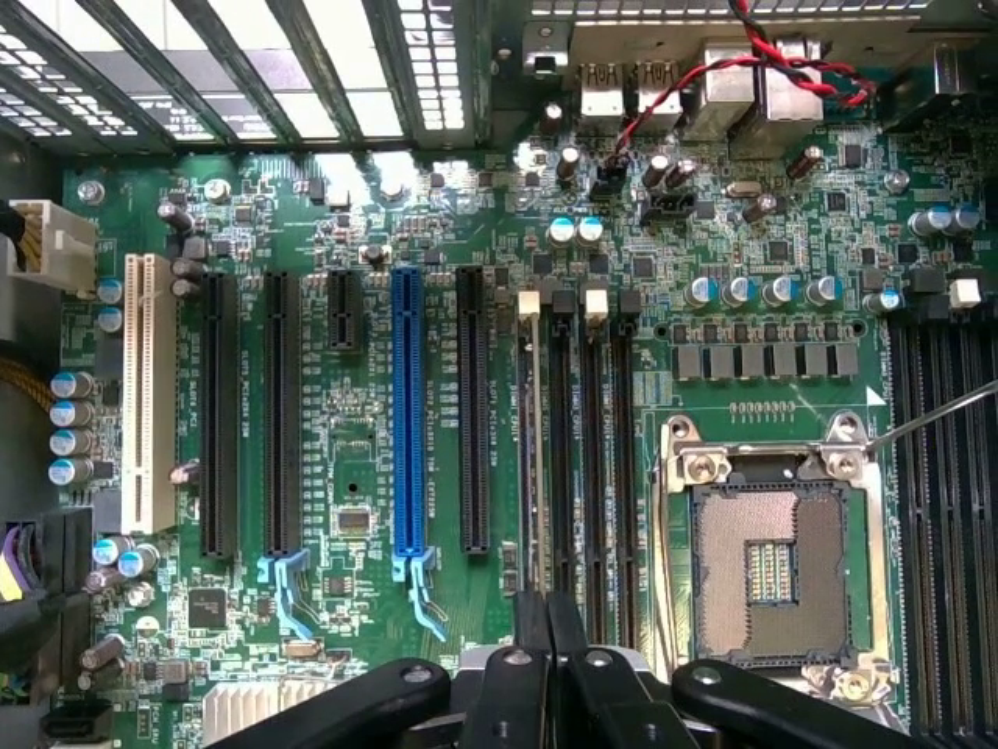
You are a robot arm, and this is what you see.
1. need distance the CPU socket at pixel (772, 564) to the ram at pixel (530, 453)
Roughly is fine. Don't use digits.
Three inches
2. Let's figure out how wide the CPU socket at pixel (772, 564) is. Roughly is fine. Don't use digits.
Two inches
